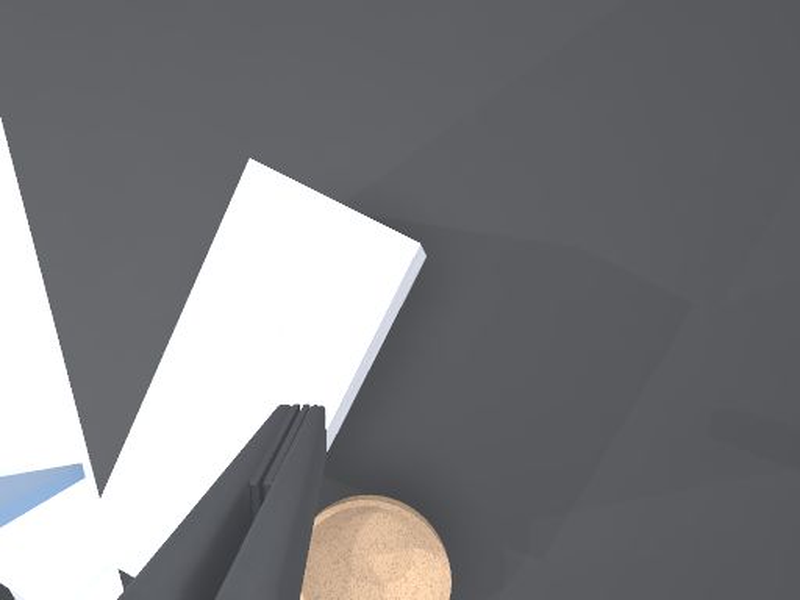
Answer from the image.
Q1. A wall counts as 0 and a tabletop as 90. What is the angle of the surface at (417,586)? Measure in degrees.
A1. 53°

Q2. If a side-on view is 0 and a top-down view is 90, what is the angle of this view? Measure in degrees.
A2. 83°

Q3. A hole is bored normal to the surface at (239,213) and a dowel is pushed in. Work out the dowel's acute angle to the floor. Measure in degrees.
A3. 90°

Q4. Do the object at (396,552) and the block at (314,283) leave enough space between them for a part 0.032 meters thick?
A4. No

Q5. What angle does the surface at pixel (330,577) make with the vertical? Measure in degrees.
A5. 52°

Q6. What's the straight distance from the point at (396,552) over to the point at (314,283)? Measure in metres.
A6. 0.236 meters

